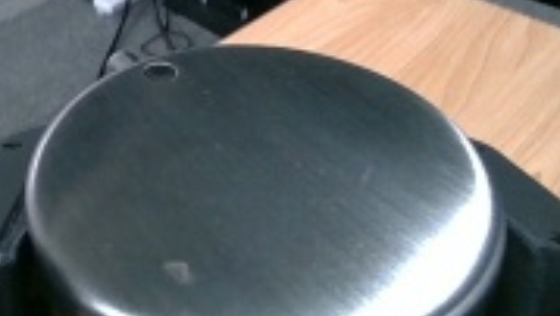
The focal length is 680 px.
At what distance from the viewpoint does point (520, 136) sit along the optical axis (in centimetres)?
41.9

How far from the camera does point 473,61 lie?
47.5cm

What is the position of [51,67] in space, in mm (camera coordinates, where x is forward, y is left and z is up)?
(1506, 528, 209)

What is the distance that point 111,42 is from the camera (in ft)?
5.20

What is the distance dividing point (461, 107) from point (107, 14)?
138.6 centimetres

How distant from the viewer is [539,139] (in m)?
0.42

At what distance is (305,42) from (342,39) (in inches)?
1.04

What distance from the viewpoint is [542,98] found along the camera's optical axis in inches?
17.60

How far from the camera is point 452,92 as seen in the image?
1.472 ft

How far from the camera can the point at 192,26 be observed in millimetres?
1643

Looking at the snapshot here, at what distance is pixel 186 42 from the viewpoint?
5.204 ft

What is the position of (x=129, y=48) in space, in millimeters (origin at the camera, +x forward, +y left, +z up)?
(1568, 357, 259)

